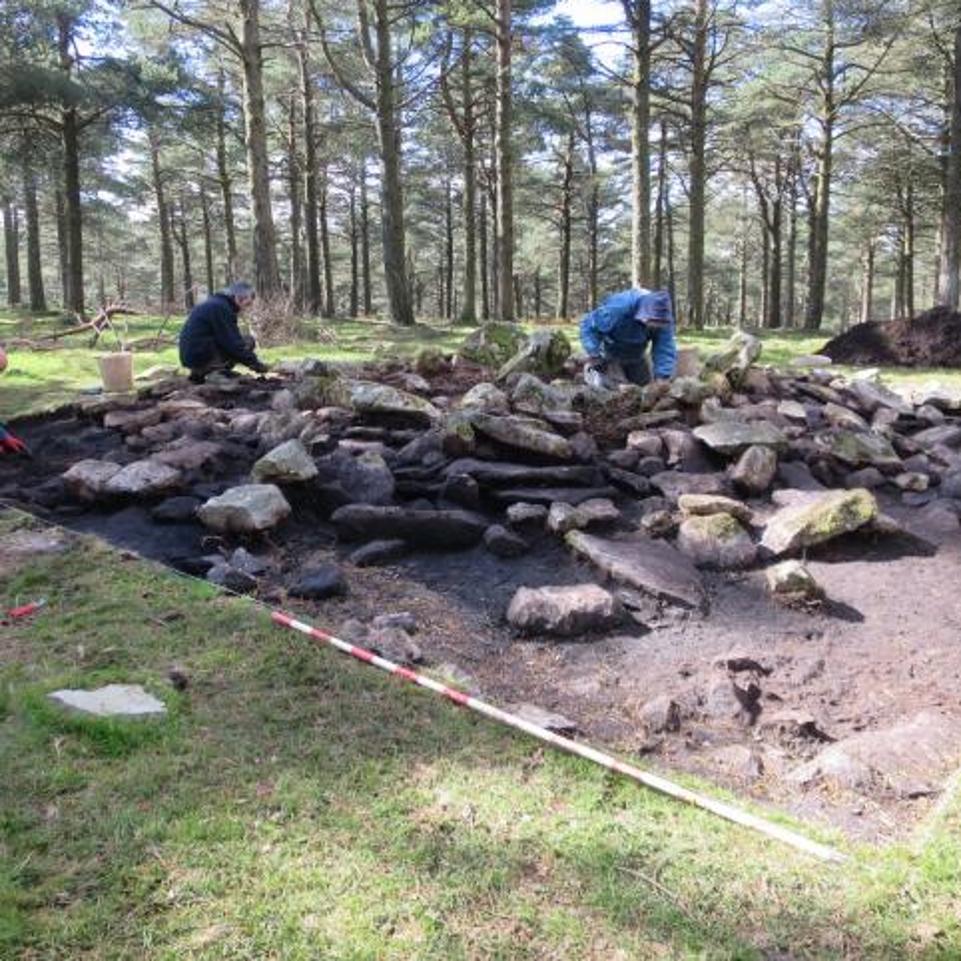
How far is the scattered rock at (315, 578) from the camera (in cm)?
350.9
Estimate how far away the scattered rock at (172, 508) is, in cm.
431.2
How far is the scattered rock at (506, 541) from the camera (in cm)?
402.3
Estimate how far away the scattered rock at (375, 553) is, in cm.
396.5
